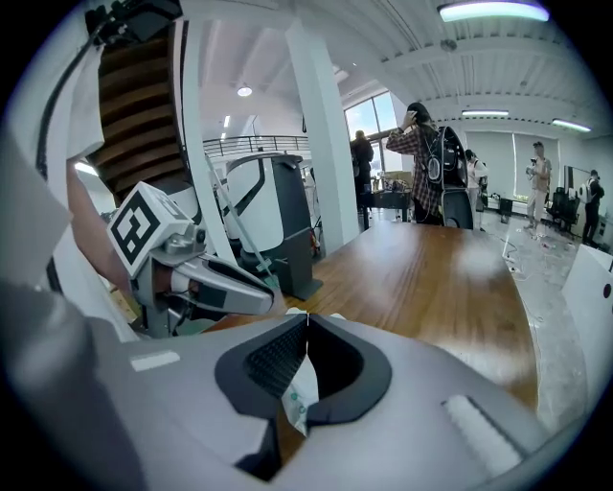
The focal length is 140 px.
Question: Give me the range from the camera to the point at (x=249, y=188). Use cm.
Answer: 109.4 centimeters

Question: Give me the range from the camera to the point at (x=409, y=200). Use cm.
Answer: 112.0 centimeters

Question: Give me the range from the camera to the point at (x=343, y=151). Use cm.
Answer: 93.0 centimeters

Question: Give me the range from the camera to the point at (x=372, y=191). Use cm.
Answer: 137.7 centimeters

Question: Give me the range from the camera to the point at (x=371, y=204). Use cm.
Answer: 140.5 centimeters

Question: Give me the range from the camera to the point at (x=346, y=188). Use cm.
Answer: 101.5 centimeters

